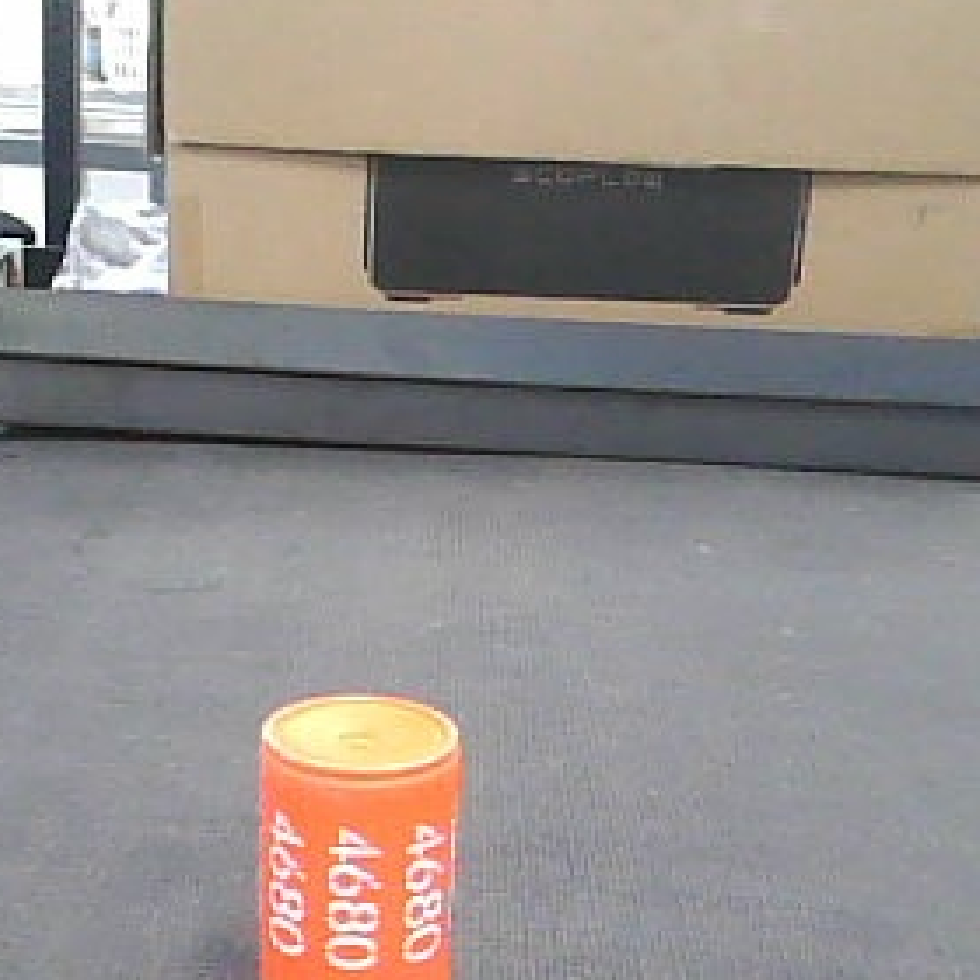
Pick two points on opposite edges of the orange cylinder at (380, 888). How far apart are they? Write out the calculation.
Actual size ≈ 4.4 cm
Edge pixels: (262, 884), (454, 891)
Size in pixels = √((454 - 262)² + (891 - 884)²) = 192 px
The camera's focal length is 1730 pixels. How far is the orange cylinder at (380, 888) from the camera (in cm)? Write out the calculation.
Depth = focal length × actual size / size in pixels = 1730 × 4.4 / 192 = 39.6 cm
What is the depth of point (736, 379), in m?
0.936
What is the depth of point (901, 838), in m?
0.529
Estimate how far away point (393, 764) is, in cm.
37.4
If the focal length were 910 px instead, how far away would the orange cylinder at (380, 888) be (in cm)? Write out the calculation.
Depth = focal length × actual size / size in pixels = 910 × 4.4 / 192 = 20.9 cm
